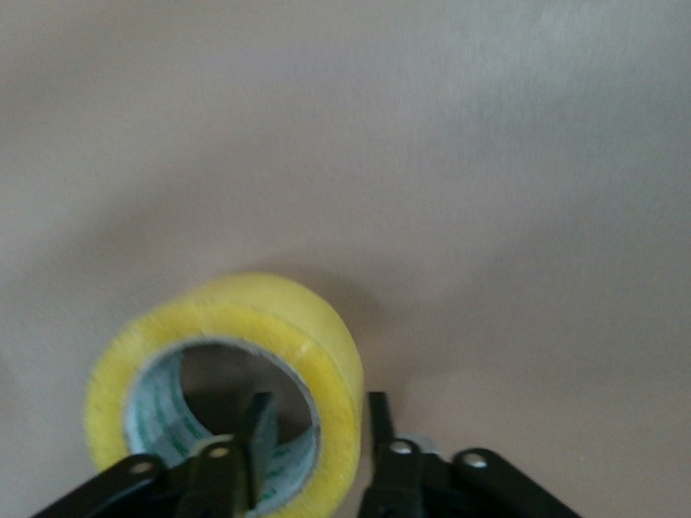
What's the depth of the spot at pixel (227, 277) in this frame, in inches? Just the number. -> 7.1
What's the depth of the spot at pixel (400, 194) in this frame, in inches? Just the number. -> 7.0
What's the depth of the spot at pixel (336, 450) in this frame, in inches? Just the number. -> 5.6
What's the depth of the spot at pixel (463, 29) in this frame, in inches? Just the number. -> 6.5
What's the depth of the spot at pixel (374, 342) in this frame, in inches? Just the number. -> 7.4
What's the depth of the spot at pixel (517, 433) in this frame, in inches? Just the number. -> 7.4
